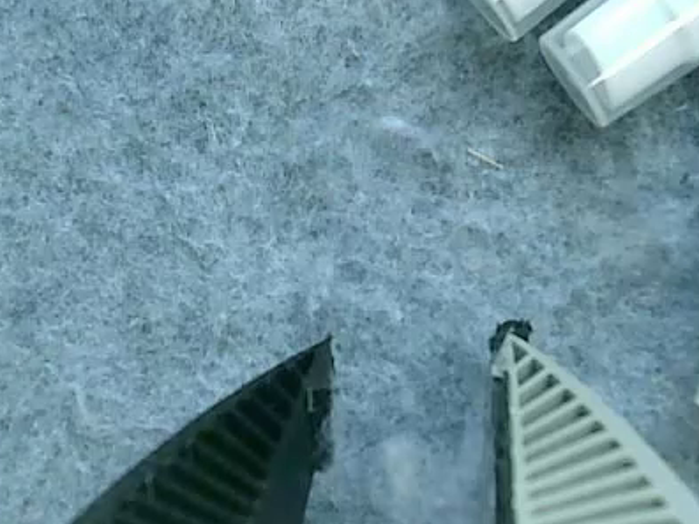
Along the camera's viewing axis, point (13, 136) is 15 cm out.
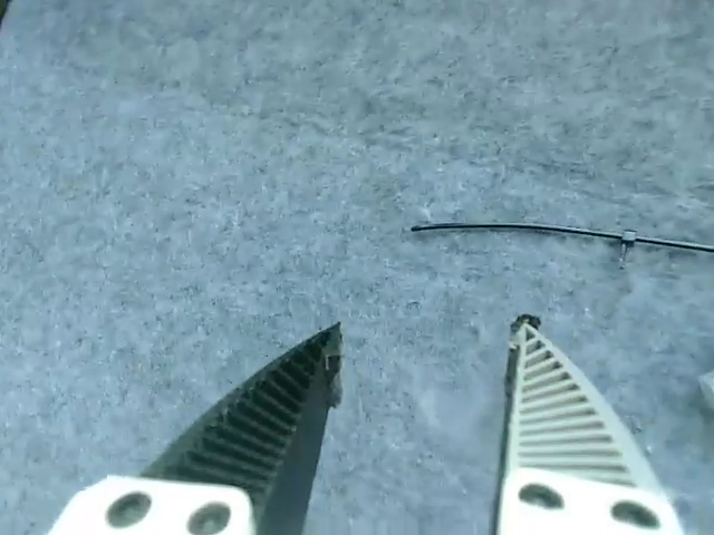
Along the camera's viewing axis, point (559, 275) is 18 cm out.
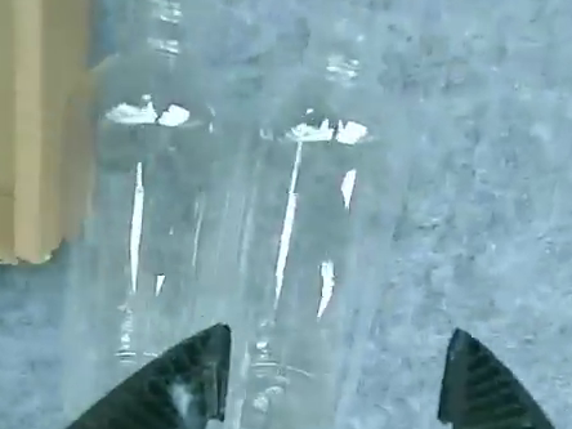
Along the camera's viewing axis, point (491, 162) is 17 cm out.
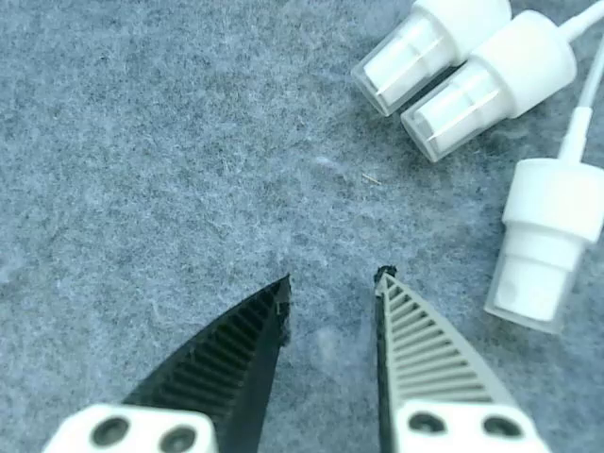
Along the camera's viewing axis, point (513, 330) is 12 cm out.
